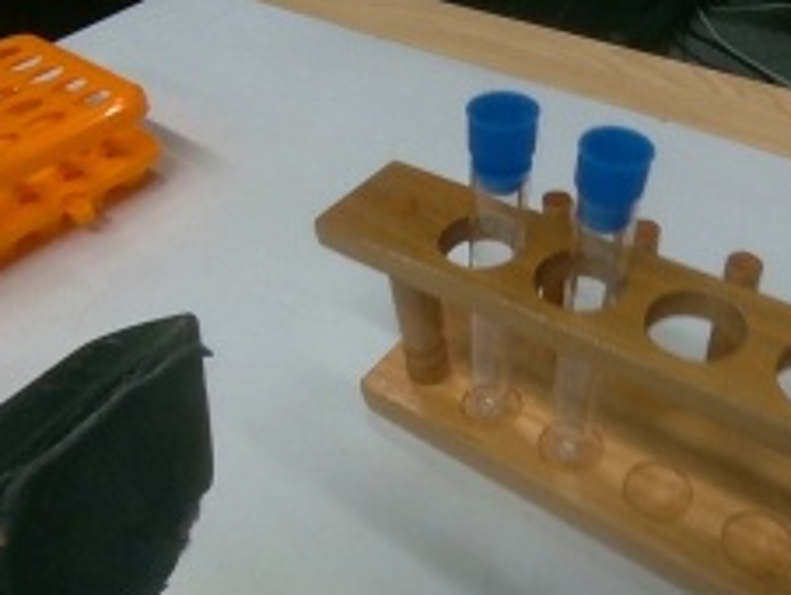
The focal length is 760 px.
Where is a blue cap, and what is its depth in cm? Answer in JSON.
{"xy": [502, 110], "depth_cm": 16.9}
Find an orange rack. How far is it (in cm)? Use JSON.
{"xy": [12, 124], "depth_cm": 34.0}
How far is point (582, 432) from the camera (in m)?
0.223
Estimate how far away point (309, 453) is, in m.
0.258
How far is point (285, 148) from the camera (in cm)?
39.9
